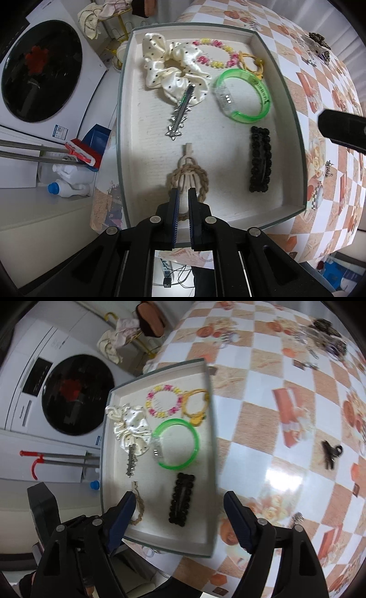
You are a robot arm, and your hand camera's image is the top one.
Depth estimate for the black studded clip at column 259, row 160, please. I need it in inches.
roughly 5.9 in
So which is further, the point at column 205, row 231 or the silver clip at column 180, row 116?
the silver clip at column 180, row 116
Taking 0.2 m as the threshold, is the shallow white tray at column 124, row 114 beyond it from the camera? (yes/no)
no
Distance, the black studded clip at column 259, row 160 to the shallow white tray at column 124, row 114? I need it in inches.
roughly 6.5 in
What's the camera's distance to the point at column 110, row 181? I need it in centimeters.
roughly 16.0 cm
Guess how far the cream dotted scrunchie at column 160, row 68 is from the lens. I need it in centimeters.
roughly 14.1 cm
